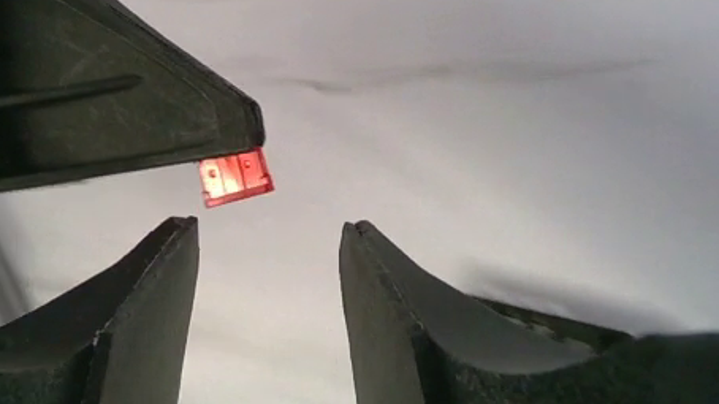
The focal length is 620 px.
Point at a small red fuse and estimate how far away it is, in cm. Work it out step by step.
Pixel: (232, 178)
Edge pixels: (204, 185), (267, 169)
Apparent span = sqrt((267 - 204)^2 + (185 - 169)^2) = 65 px
Actual span: about 1.7 cm
Distance from the camera = focal length * actual span / apparent span = 620 * 1.7 / 65 = 16.2 cm
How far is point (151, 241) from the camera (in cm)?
12.3
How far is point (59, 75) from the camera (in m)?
0.168
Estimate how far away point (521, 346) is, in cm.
7.4
